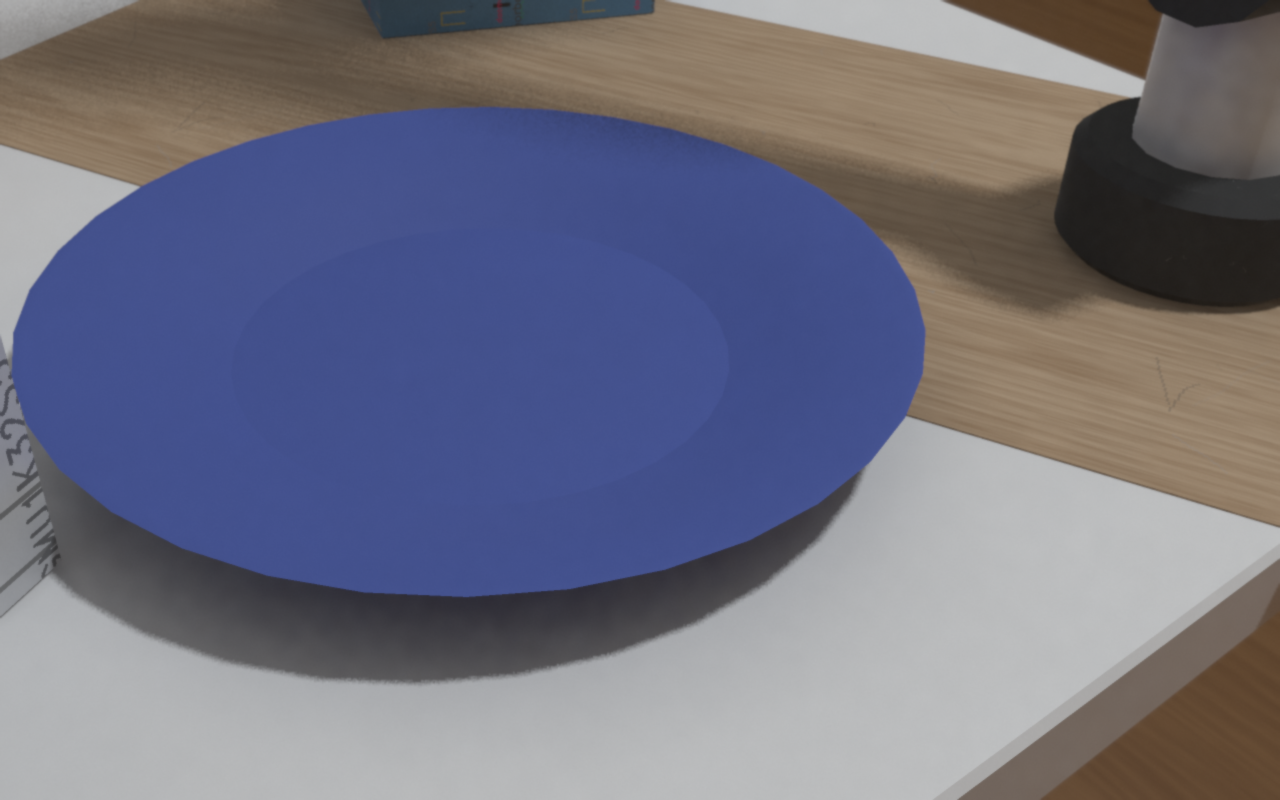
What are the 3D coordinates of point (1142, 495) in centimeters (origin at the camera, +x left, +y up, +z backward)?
(-12.1, -2.3, -33.8)

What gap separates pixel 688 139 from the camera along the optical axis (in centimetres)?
43.8

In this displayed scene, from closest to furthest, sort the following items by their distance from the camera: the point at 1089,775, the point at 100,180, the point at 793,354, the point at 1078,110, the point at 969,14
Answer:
1. the point at 793,354
2. the point at 100,180
3. the point at 1078,110
4. the point at 969,14
5. the point at 1089,775

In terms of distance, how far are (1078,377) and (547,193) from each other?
16.7 cm

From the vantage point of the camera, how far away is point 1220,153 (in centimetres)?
39.7

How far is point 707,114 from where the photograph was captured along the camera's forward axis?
50.6cm

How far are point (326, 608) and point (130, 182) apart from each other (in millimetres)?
212

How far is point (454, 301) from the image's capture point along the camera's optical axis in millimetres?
389

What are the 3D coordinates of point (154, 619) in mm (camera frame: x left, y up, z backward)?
(101, -46, -292)

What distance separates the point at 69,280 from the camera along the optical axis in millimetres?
359

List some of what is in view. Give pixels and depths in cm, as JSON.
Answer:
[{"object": "plate", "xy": [468, 351], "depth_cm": 36.9}]

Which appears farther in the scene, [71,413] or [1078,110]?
[1078,110]

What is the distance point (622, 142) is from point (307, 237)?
0.103 m

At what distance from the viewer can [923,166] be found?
0.479m

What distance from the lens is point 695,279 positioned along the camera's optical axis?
1.317 ft

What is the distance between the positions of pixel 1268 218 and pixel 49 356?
32.3 cm

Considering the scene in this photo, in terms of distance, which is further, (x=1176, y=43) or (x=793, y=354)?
(x=1176, y=43)

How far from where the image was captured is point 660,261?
0.410 metres
